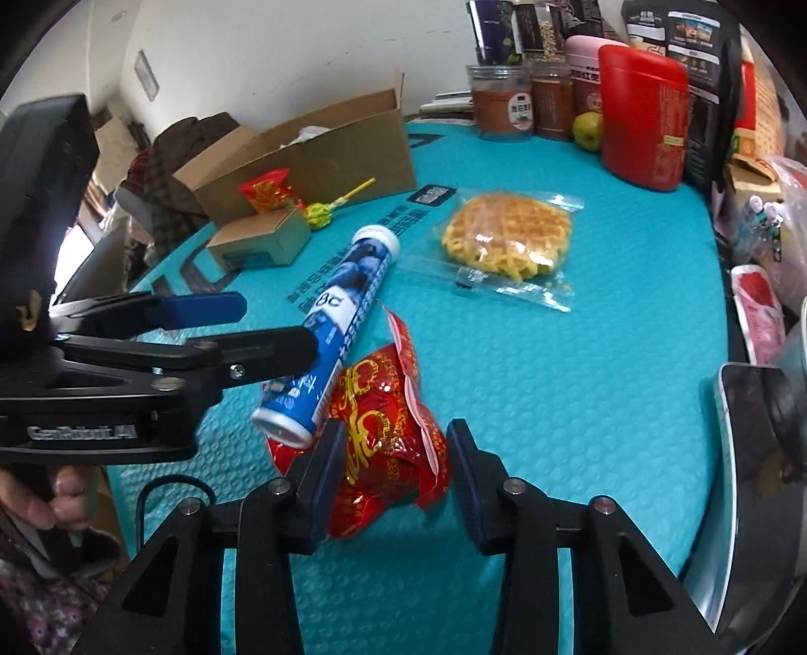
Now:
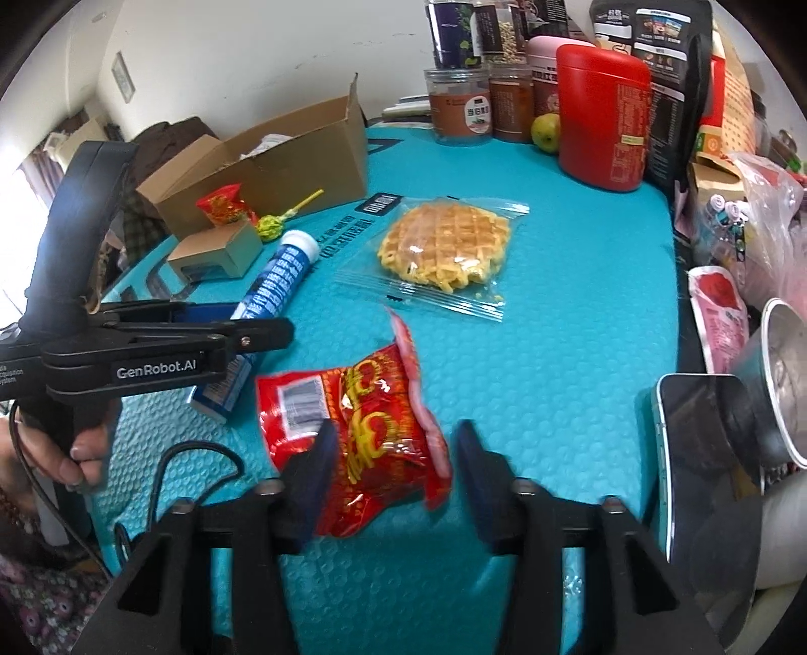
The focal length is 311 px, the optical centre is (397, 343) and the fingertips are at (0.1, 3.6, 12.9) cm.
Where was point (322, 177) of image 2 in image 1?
[370, 167]
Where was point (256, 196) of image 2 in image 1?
[303, 183]
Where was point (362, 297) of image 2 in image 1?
[428, 284]
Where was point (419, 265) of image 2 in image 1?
[489, 253]
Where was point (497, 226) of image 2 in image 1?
[559, 219]
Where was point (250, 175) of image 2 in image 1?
[298, 160]
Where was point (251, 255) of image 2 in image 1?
[299, 242]
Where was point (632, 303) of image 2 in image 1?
[685, 297]
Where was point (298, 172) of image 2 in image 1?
[346, 161]
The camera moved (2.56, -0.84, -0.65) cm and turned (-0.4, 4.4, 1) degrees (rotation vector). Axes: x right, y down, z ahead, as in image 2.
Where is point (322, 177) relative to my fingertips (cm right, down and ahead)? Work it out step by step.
Same point in image 1: (370, 167)
Lens distortion: too large to triangulate
Depth ≈ 25.7 cm
Right of the camera ≈ -7.2 cm
Down from the camera ≈ -15.7 cm
Offset = (right, down, depth) − fingertips = (-7.2, -15.7, 25.7) − (0.1, 3.6, 12.9) = (-7.3, -19.3, 12.8) cm
Would closing now pinch that exact spot? no
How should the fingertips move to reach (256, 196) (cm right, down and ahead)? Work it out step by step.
Same point in image 1: (303, 183)
Lens distortion: too large to triangulate
Depth ≈ 25.6 cm
Right of the camera ≈ -13.8 cm
Down from the camera ≈ -14.4 cm
Offset = (right, down, depth) − fingertips = (-13.8, -14.4, 25.6) − (0.1, 3.6, 12.9) = (-13.9, -18.0, 12.7) cm
Would closing now pinch that exact spot? no
